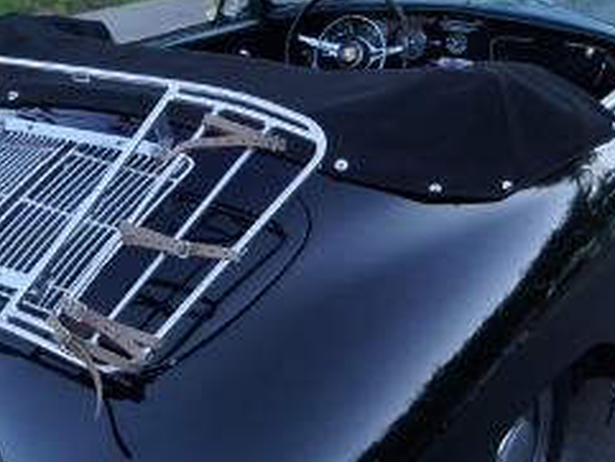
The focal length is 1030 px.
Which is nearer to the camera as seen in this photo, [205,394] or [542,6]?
[205,394]

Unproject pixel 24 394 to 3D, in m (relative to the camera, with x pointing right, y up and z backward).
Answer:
(-0.54, -0.31, -1.89)

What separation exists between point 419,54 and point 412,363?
2.17 metres

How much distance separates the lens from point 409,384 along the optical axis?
6.62ft

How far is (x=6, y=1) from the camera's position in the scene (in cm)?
898

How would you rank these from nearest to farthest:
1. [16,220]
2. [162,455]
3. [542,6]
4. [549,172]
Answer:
[162,455] < [16,220] < [549,172] < [542,6]

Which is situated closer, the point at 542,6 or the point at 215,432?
the point at 215,432

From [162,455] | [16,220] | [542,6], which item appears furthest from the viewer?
[542,6]

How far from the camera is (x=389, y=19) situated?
399 cm

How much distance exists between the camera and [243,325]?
199 centimetres

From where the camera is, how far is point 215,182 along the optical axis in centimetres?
229

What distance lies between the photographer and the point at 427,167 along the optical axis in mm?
2392

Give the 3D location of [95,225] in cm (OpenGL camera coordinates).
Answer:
(-44, 1, -208)

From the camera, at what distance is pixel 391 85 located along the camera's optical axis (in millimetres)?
2441

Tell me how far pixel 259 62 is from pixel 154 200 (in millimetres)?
730

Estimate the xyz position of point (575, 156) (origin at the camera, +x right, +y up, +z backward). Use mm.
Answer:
(675, 184, -2703)

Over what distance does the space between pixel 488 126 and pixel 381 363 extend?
746mm

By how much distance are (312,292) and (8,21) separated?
1460 millimetres

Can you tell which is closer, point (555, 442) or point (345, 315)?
point (345, 315)

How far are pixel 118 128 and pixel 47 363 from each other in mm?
700

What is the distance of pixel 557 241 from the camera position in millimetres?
2507

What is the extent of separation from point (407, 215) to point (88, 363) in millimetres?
852

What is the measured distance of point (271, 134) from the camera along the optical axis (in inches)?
88.2
